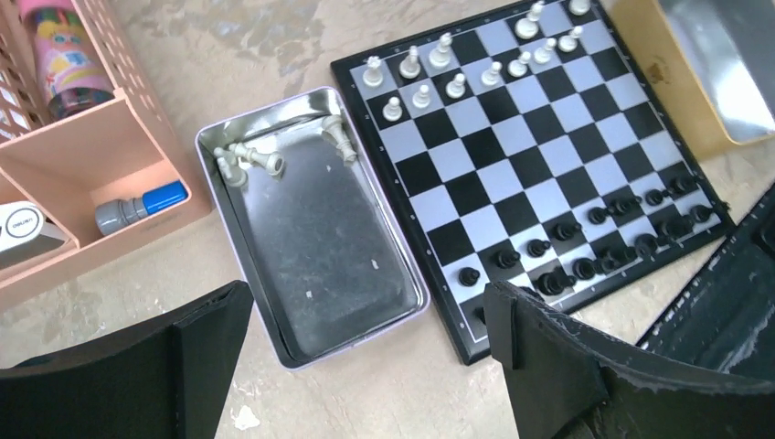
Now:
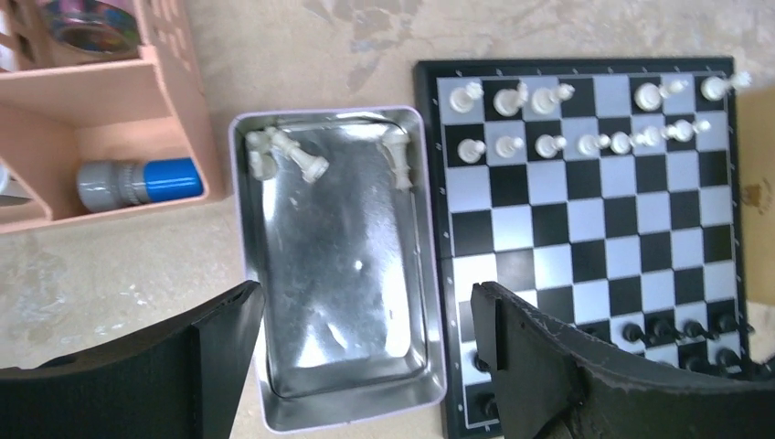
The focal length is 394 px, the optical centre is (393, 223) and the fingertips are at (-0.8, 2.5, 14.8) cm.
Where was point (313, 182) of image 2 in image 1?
[277, 174]
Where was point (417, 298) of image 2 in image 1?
[392, 243]
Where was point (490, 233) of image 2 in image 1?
[434, 170]
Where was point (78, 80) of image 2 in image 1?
[74, 129]
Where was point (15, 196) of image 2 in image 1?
[51, 237]
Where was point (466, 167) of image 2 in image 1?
[395, 125]
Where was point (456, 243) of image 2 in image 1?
[407, 186]
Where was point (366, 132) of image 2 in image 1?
[309, 128]
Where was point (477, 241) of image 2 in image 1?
[425, 179]
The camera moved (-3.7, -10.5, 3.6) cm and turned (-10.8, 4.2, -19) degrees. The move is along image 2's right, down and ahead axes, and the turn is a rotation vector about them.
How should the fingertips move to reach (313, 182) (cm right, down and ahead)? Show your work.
Match in image 1: (277, 174)
Lens distortion: small
Corrected for the turn = (277, 174) rotated by (10.8, -4.2, 19) degrees = (275, 51)
Disparity in y = 51 − 182 = -131 px
Pixels from centre = 51 − 223 = -172 px
Depth = (focal length × move down − pixels from centre × move ahead) / disparity = (394 × (-10.5) − (-172) × 3.6) / (-131) = (-4137 − (-619.2)) / (-131) = -3517.8 / (-131) = 26.9 cm
Right of the camera = (x − centre x) × depth / focal length = (313 − 393) × 26.9 / 394 = -5.5 cm
Down from the camera = (y − centre y) × depth / focal length = (182 − 223) × 26.9 / 394 = -2.8 cm
Offset = (right, down, depth) − fingertips = (-5.5, -2.8, 26.9) − (-0.8, 2.5, 14.8) = (-4.7, -5.3, 12.1) cm
Between the fingers? no
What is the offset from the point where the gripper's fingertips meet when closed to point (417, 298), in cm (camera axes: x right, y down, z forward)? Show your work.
Match in image 1: (392, 243)
Lens distortion: small
Corrected for the turn = (392, 243) rotated by (10.8, -4.2, 19) degrees = (369, 163)
Disparity in y = 163 − 298 = -135 px
Pixels from centre = 163 − 223 = -60 px
Depth = (focal length × move down − pixels from centre × move ahead) / disparity = (394 × (-10.5) − (-60) × 3.6) / (-135) = (-4137 − (-216)) / (-135) = -3921 / (-135) = 29.0 cm
Right of the camera = (x − centre x) × depth / focal length = (417 − 393) × 29.0 / 394 = 1.8 cm
Down from the camera = (y − centre y) × depth / focal length = (298 − 223) × 29.0 / 394 = 5.5 cm
Offset = (right, down, depth) − fingertips = (1.8, 5.5, 29.0) − (-0.8, 2.5, 14.8) = (2.6, 3.0, 14.2) cm
Between the fingers? no
